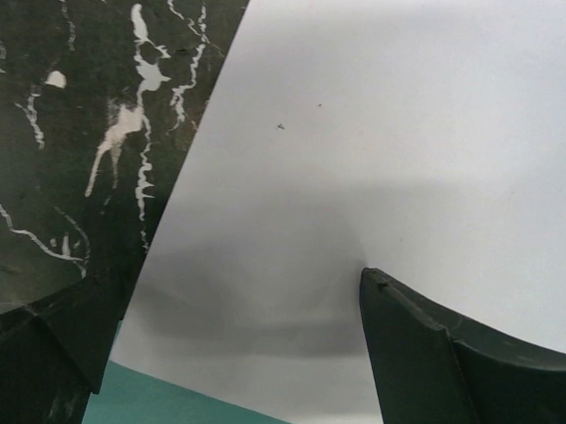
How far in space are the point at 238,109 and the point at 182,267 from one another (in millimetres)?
58

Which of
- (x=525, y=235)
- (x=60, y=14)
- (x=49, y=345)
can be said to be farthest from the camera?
(x=525, y=235)

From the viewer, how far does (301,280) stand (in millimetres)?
158

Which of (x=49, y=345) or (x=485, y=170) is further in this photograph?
(x=485, y=170)

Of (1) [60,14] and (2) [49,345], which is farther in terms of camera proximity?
(1) [60,14]

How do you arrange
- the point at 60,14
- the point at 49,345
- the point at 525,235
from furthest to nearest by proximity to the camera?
the point at 525,235 > the point at 60,14 > the point at 49,345

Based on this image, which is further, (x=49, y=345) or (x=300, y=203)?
(x=300, y=203)

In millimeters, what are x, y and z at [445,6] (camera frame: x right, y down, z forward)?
(52, -66, 143)

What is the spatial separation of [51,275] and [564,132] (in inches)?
7.39

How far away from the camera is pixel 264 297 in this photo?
0.158m

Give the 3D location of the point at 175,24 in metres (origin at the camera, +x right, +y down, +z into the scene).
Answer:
(-0.034, -0.060, 0.138)

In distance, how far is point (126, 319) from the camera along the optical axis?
155 mm

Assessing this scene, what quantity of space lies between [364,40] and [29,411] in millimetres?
138

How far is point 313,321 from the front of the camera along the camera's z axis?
0.161 metres

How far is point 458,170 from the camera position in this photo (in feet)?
0.504

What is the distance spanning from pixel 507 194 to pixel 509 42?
2.00 inches

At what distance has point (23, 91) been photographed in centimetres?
13.9

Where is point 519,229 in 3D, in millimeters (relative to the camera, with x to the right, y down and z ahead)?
(85, 6, 159)

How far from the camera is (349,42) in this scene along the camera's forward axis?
143 mm

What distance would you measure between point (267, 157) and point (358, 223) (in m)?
0.040

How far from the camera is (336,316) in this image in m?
0.161

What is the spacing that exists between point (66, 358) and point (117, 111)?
81mm

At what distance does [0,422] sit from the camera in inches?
2.91
